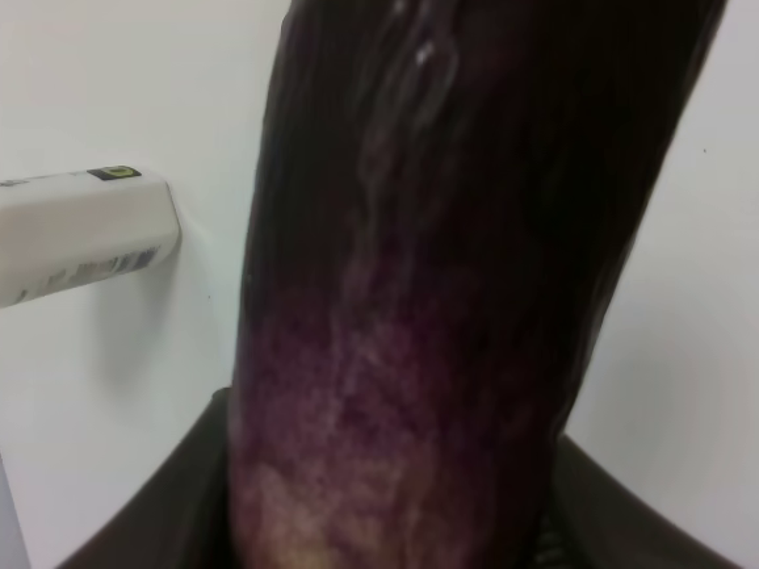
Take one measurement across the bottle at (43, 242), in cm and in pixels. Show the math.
True span ~ 5.1 cm
Edge pixels: (31, 178), (54, 292)
Apparent span = sqrt((54 - 31)**2 + (292 - 178)**2) = 116 px
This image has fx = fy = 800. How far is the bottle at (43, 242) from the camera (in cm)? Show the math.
Depth = focal length * true span / apparent span = 800 * 5.1 / 116 = 35.2 cm
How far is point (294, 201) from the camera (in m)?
0.074
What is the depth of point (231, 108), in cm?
37.7
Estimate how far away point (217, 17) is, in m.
0.369
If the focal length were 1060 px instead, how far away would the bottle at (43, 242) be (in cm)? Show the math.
Depth = focal length * true span / apparent span = 1060 * 5.1 / 116 = 46.6 cm
